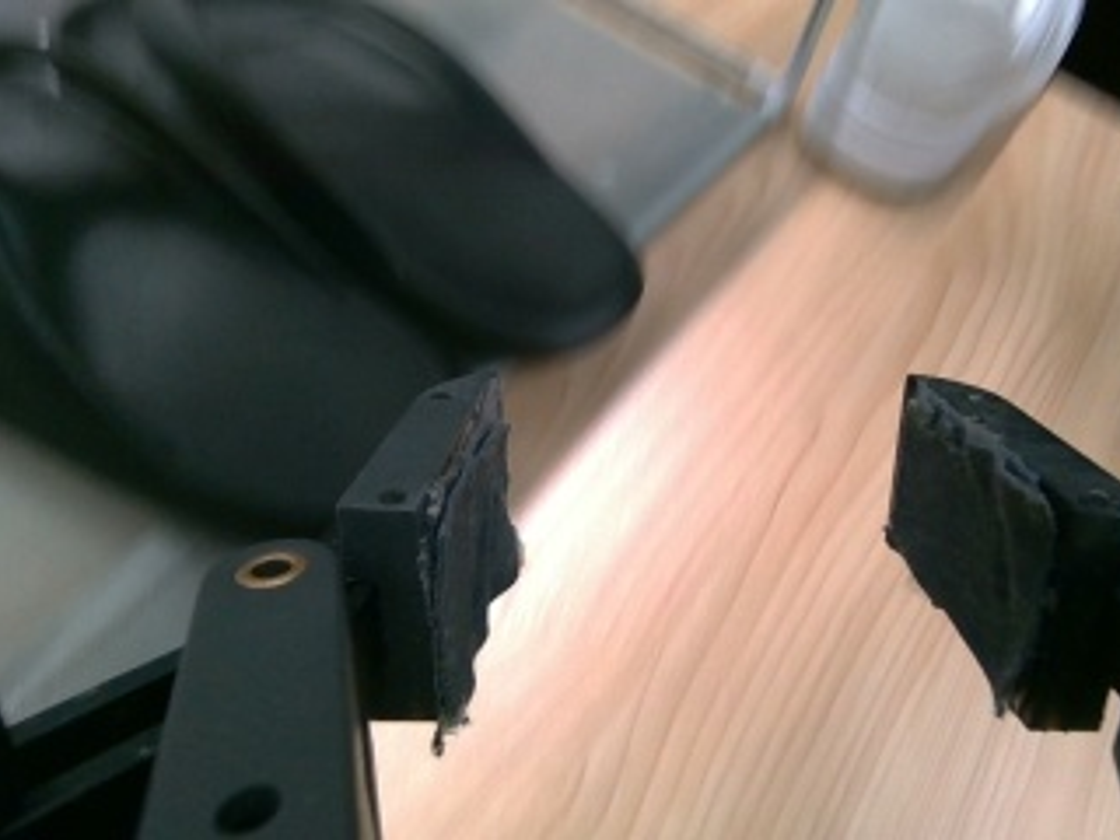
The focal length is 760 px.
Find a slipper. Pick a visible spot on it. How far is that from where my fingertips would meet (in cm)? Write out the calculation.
Where the fingertips would meet: at (694, 433), depth ≈ 11.2 cm
Slipper: at (159, 330), depth ≈ 23.3 cm
Forward = object depth - fingertip depth = 23.3 - 11.2 = 12.1 cm
Right of the fingertips ≈ -15.4 cm
Down from the fingertips ≈ -3.0 cm
Distance = √(forward² + right² + down²) = √(12.1² + (-15.4)² + (-3.0)²) = 19.8 cm
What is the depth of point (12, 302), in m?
0.216
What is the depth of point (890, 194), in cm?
38.2
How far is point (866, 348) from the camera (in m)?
0.331
